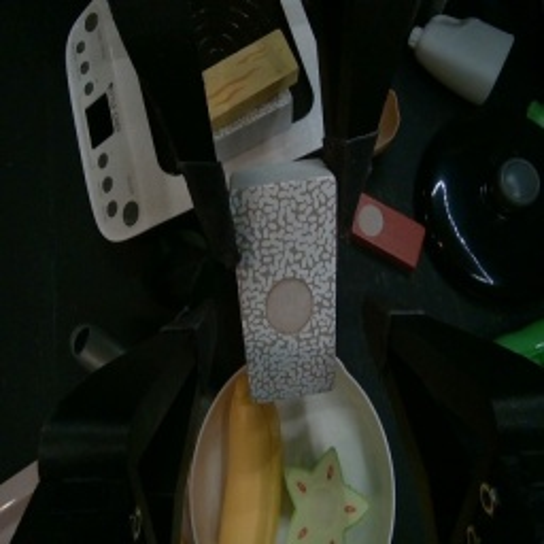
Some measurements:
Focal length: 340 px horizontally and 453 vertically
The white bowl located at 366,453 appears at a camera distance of 20.4 cm.
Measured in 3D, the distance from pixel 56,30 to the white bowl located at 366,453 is 36.6 cm.
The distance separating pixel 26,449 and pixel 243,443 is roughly 14.8 cm.
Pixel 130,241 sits 24.6 cm from the camera.
